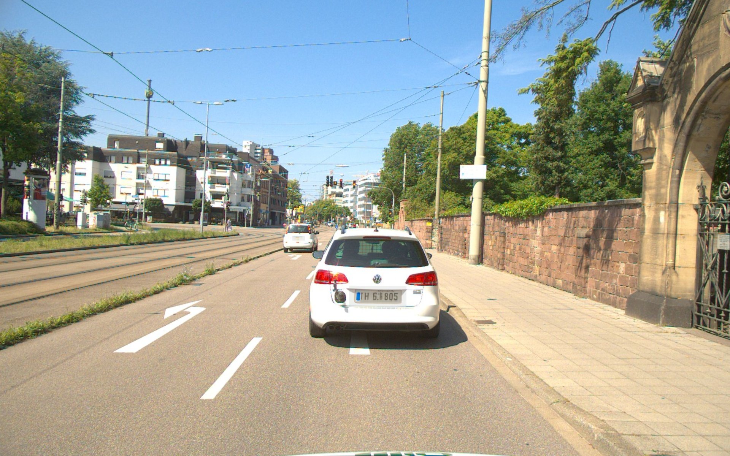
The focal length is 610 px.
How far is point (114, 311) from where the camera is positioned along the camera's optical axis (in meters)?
10.2

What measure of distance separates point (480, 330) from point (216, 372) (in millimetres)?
3960

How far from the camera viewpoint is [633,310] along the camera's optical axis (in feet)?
34.0

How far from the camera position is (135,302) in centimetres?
1124

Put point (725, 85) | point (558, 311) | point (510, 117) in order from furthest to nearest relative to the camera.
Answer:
point (510, 117) → point (558, 311) → point (725, 85)

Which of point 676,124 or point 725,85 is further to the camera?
point 676,124

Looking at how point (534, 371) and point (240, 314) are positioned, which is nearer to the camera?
point (534, 371)

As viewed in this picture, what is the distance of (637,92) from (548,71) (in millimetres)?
1532

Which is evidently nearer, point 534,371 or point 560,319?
point 534,371

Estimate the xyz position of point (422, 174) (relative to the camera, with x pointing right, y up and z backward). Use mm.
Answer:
(5505, 5026, -65782)

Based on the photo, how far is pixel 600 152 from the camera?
5775 cm

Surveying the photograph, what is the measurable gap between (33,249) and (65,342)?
627 inches

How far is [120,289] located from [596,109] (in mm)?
48752

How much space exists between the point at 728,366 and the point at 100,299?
9.50m

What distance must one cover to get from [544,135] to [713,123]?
75.7 ft

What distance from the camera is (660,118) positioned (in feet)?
32.9

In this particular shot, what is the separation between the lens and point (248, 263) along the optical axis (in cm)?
2225

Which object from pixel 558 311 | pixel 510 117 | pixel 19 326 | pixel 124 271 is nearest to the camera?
pixel 19 326

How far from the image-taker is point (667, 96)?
981cm

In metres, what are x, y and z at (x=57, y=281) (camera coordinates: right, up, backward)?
(-7.00, -1.22, -13.69)

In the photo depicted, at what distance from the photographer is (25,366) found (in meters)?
6.47

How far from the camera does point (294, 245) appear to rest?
33.9 meters

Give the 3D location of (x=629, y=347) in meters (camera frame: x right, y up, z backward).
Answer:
(3.16, -1.44, -7.51)
